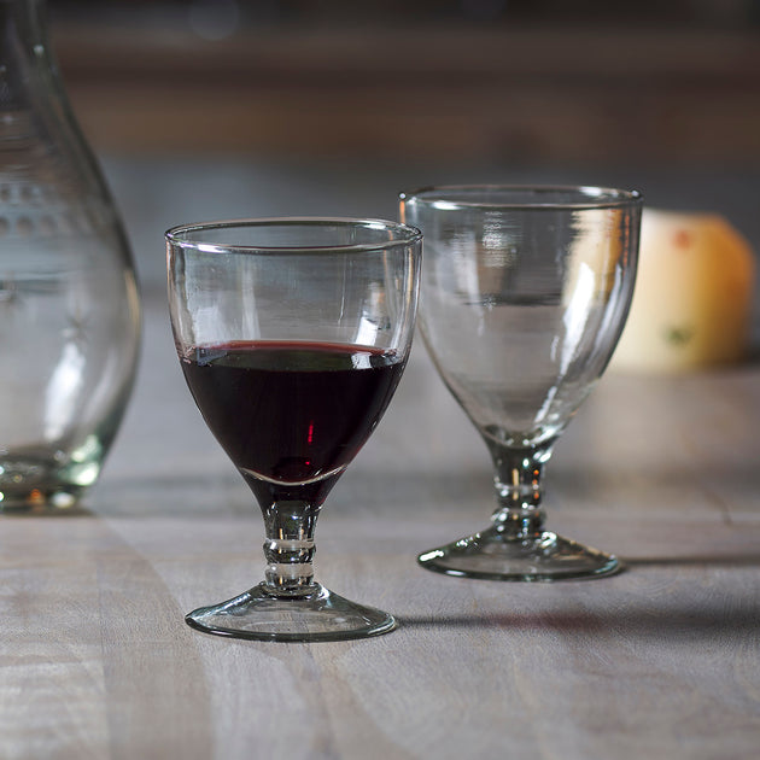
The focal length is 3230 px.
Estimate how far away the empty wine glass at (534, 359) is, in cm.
101.0
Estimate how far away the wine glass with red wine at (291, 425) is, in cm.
95.1
